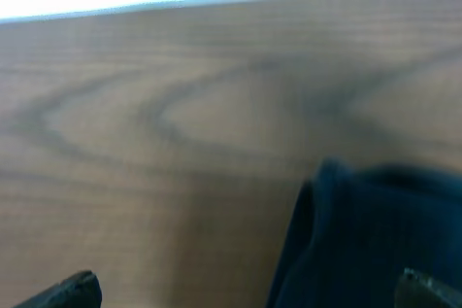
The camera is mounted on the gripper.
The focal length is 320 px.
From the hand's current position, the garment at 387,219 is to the right.
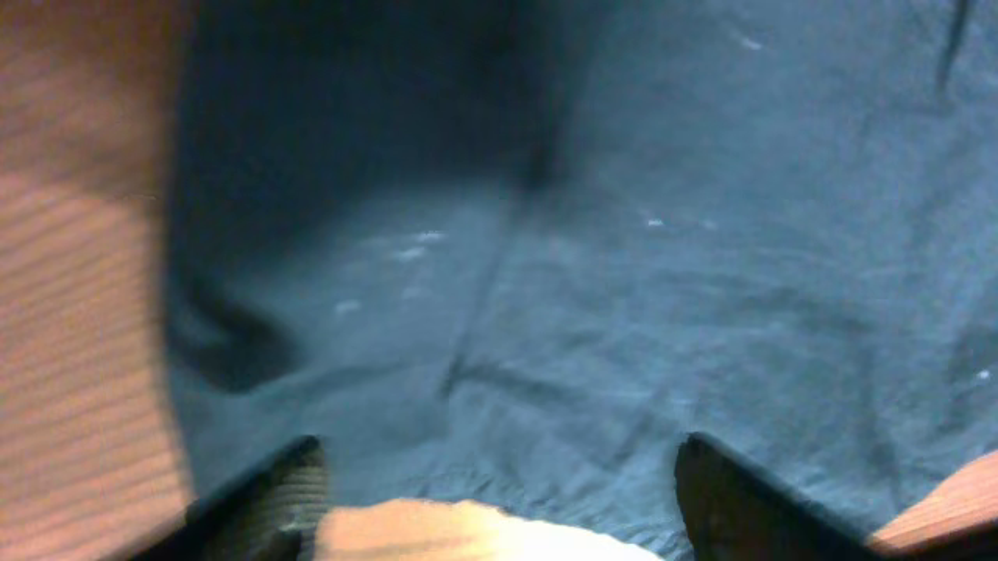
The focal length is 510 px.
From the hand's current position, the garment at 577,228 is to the right.
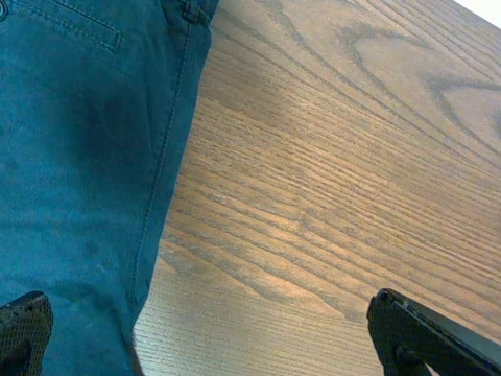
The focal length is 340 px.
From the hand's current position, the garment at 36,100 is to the left.
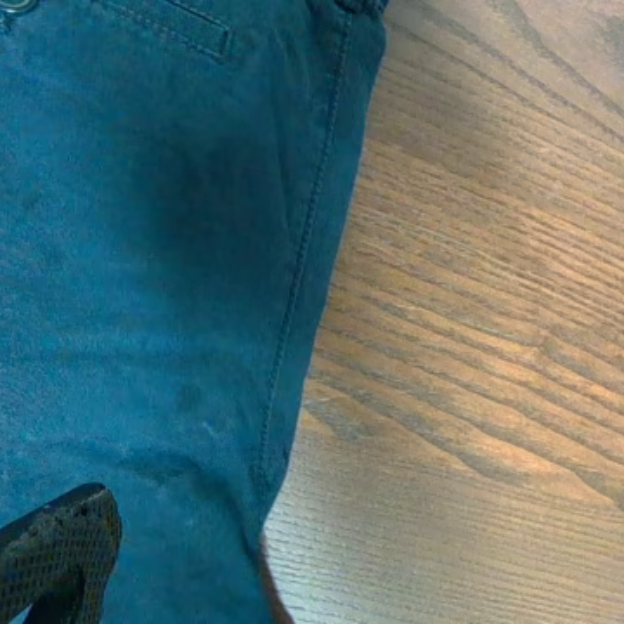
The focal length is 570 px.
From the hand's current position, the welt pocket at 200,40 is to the left.
